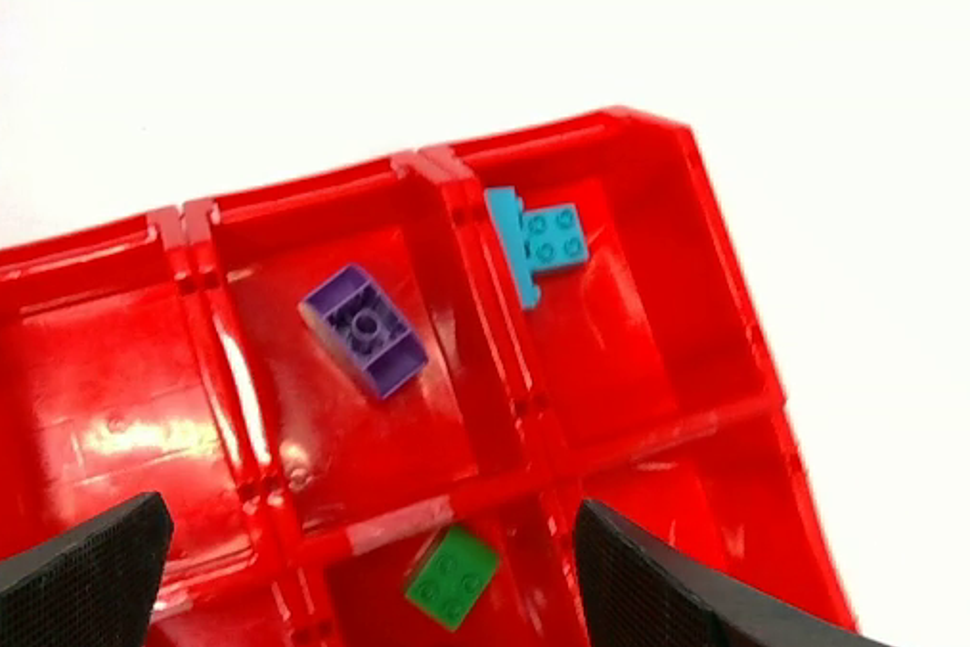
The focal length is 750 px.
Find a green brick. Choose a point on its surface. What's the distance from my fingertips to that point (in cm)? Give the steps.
Where the fingertips would meet: at (367, 509), depth ≈ 14.9 cm
Green brick: at (452, 579), depth ≈ 37.4 cm
Forward = object depth − fingertip depth = 37.4 − 14.9 = 22.5 cm
Right of the fingertips ≈ 3.3 cm
Down from the fingertips ≈ 6.2 cm
Distance = √(forward² + right² + down²) = √(22.5² + 3.3² + 6.2²) = 23.6 cm
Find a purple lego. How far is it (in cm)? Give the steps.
Position in the image: (351, 314)
Opposite edges: (325, 284), (404, 379)
Size in the image = √((404 − 325)² + (379 − 284)²) = 124 px
Physical size ≈ 6.0 cm
Depth = focal length × physical size / size in the image = 750 × 6.0 / 124 = 36.3 cm
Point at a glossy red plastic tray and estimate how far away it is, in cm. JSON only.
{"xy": [87, 368], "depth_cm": 37.3}
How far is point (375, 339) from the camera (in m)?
0.36
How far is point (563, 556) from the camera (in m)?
0.33
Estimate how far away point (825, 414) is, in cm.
44.1
